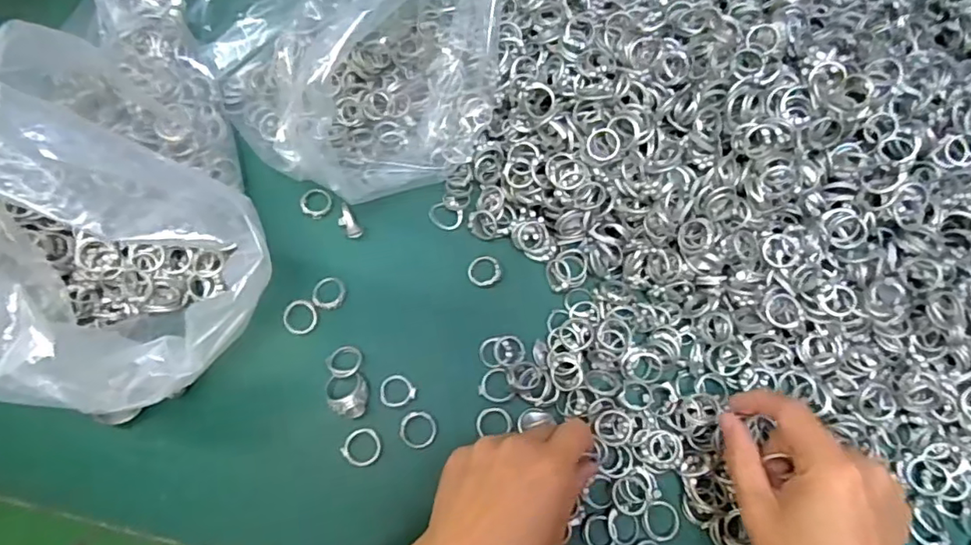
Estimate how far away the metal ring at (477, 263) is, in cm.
39.1
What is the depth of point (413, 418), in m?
0.358
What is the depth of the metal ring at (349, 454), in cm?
35.7
